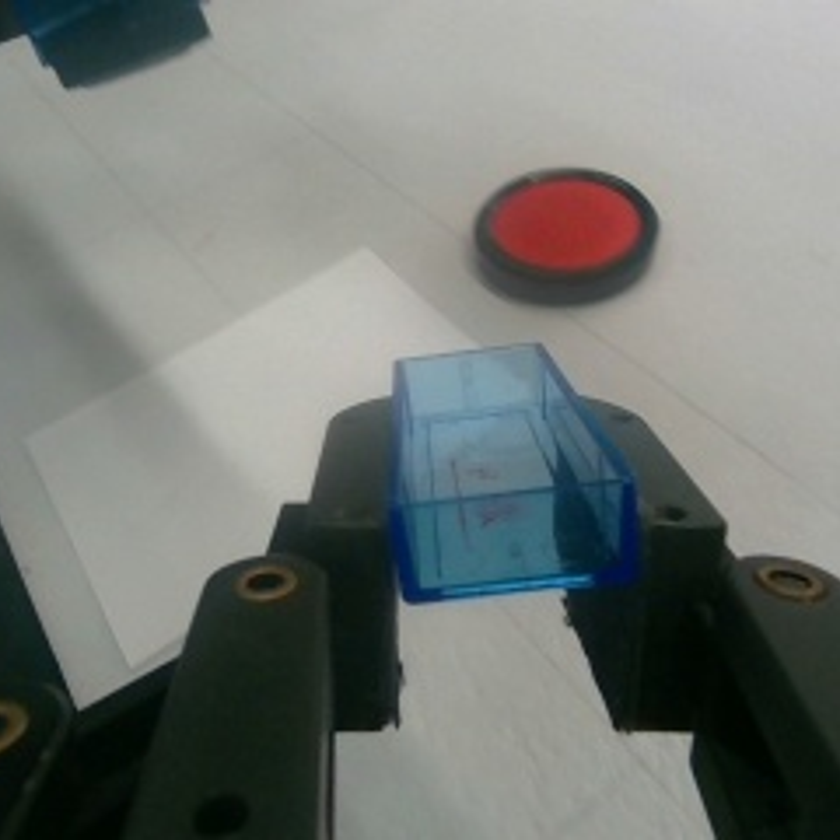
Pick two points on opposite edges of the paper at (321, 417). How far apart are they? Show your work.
Actual span ≈ 14.9 cm
Opposite edges: (77, 555), (467, 336)
Apparent span = √((467 − 77)² + (555 − 336)²) = 447 px
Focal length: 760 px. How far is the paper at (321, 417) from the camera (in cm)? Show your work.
Distance = focal length × actual span ÷ apparent span = 760 × 14.9 ÷ 447 = 25.3 cm
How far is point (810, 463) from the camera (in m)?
0.22
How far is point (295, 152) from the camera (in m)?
0.36
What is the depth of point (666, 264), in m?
0.28
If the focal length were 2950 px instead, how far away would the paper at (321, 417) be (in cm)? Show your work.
Distance = focal length × actual span ÷ apparent span = 2950 × 14.9 ÷ 447 = 98.3 cm
